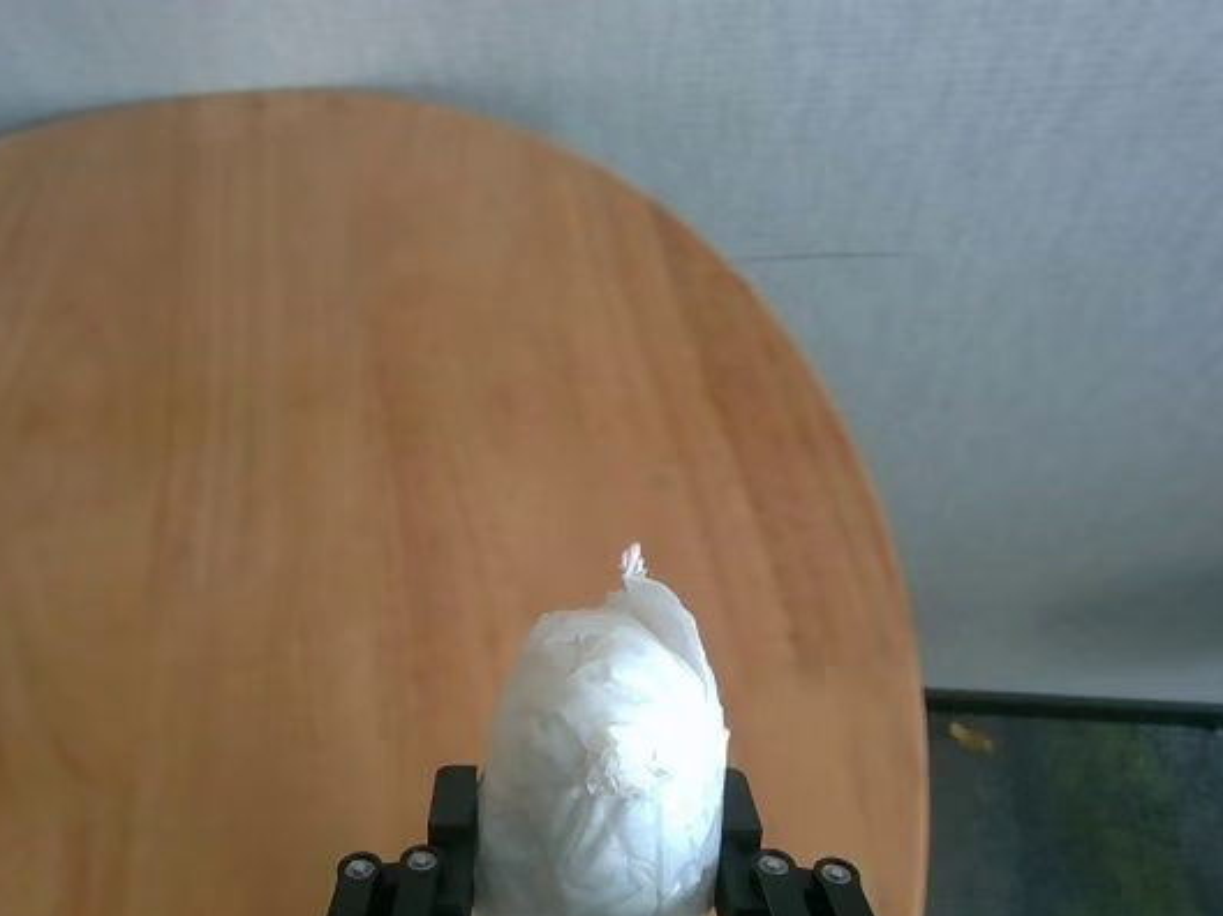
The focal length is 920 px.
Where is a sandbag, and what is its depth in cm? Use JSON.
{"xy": [604, 750], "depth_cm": 12.9}
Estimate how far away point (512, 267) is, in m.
0.351
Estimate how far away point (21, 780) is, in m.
0.274
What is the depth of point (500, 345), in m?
0.332
